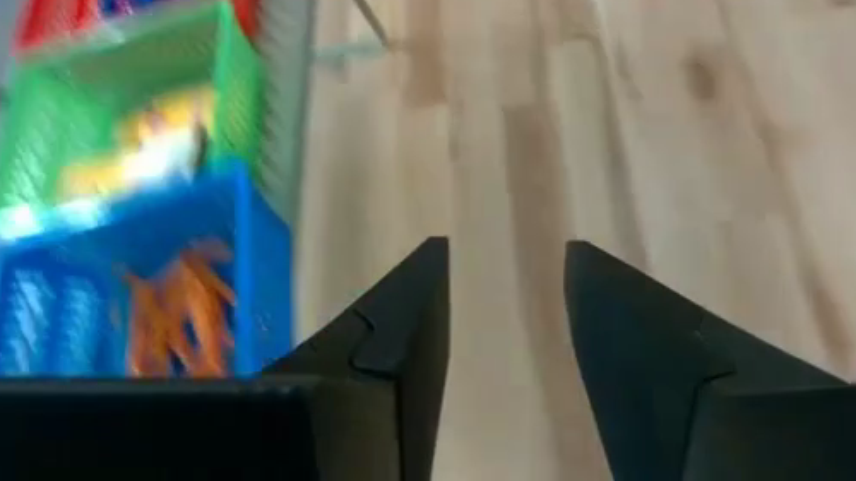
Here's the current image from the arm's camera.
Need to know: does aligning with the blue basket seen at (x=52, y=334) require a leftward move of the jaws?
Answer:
Yes.
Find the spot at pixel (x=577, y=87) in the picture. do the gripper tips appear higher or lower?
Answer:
Lower.
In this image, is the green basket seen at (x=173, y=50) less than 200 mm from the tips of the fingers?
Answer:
No.
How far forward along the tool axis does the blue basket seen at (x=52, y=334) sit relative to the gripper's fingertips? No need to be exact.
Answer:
Approximately 15 cm.
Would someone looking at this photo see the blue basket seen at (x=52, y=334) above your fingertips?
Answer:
No.
